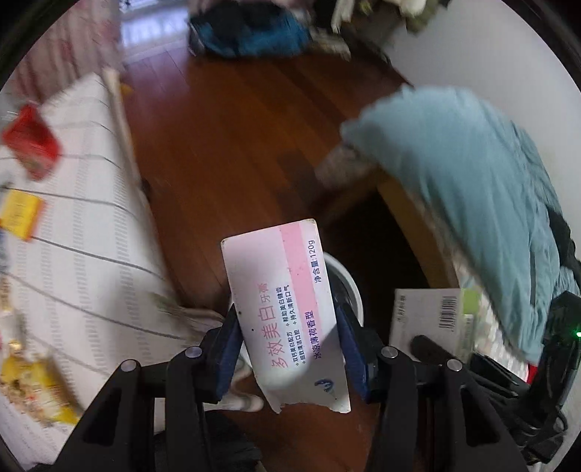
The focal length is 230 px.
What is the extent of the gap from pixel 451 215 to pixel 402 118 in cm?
16.8

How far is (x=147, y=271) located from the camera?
186 millimetres

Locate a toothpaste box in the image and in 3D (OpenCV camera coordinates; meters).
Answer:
(284, 304), at (-0.003, 0.032, 0.104)

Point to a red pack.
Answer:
(31, 145)

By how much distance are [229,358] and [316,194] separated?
753 mm

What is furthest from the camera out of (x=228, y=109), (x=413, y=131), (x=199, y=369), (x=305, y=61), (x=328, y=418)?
(x=305, y=61)

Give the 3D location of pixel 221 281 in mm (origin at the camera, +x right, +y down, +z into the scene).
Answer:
(-196, 127, 616)

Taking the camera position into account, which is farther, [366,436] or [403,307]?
[366,436]

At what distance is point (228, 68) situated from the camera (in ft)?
2.921

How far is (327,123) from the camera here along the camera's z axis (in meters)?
0.937

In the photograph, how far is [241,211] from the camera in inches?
27.41

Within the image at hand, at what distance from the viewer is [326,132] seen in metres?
0.916

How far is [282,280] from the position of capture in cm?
10.5

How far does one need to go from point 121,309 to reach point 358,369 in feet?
0.679

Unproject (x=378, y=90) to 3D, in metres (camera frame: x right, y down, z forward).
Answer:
(0.589, -0.992, 1.229)

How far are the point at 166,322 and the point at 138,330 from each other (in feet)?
0.101

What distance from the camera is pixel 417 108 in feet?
0.945

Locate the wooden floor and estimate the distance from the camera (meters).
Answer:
[232, 145], 0.761 meters

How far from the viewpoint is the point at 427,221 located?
0.327 meters

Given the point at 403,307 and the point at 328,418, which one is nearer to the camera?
the point at 403,307
